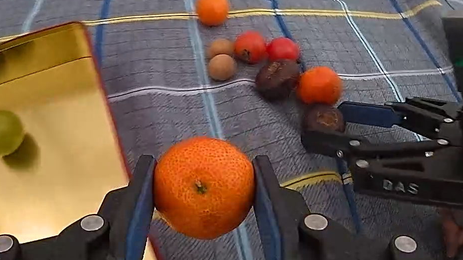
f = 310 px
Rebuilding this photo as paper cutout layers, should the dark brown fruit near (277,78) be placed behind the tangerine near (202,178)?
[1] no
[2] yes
2
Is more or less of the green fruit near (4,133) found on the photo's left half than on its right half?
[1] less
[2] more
2
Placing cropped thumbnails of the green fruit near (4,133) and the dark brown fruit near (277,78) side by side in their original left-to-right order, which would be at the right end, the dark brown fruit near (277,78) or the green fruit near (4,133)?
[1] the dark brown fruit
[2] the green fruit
1
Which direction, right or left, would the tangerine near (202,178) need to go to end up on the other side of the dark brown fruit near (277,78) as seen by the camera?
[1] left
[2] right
2
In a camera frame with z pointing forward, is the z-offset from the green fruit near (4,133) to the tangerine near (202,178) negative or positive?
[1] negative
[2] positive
1
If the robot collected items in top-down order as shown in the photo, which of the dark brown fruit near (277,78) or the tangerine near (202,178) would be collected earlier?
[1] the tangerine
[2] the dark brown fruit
2
